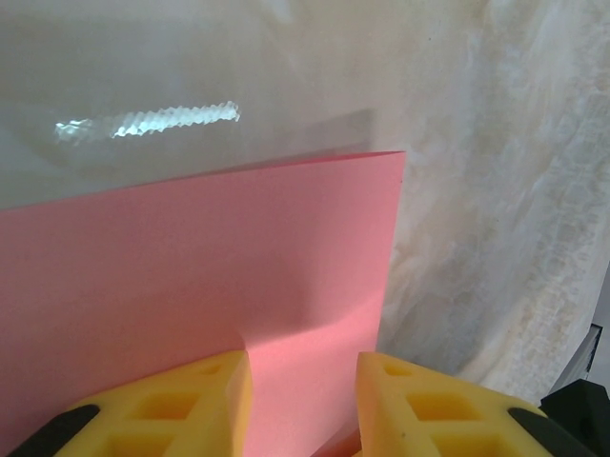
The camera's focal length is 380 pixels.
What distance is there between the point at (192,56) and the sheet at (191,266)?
0.038 m
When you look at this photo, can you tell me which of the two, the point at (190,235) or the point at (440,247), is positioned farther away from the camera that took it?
the point at (440,247)
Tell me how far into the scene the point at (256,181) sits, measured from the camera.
0.079 m
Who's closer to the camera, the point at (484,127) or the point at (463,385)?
the point at (463,385)
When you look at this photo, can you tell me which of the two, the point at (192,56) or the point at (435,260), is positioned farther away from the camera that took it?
the point at (435,260)
